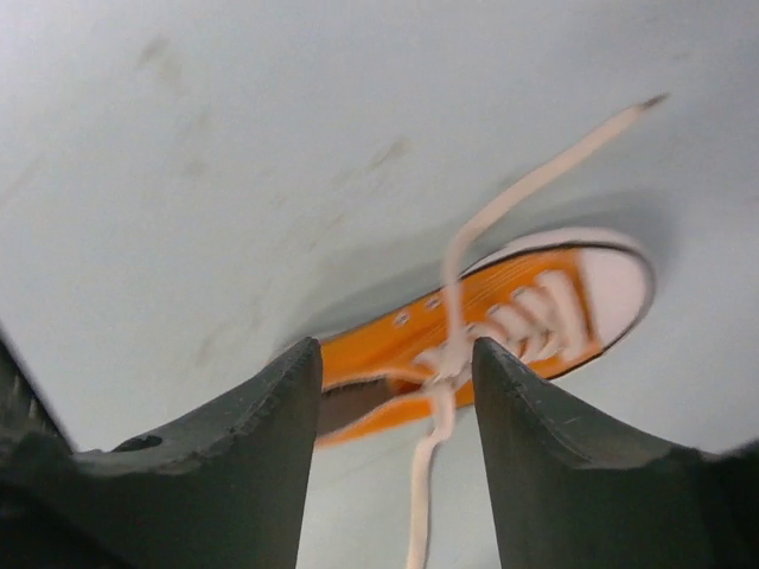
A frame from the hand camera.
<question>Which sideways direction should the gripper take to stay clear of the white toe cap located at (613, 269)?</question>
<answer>left</answer>
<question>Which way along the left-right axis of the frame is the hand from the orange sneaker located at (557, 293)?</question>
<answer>left</answer>
